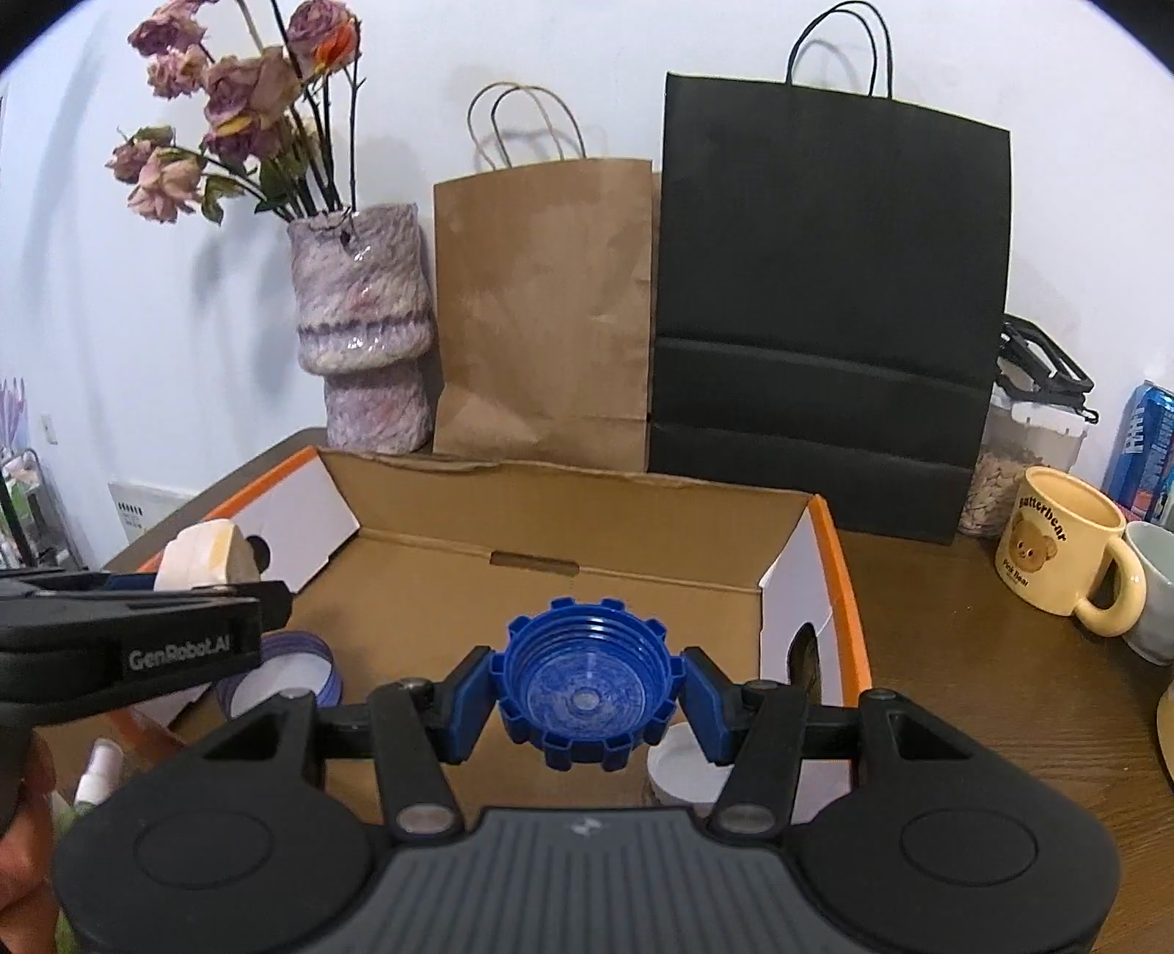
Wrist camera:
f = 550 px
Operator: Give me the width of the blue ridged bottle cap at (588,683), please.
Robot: approximately 45 mm
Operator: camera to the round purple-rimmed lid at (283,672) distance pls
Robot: approximately 250 mm
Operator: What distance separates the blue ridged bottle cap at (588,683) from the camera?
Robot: approximately 140 mm
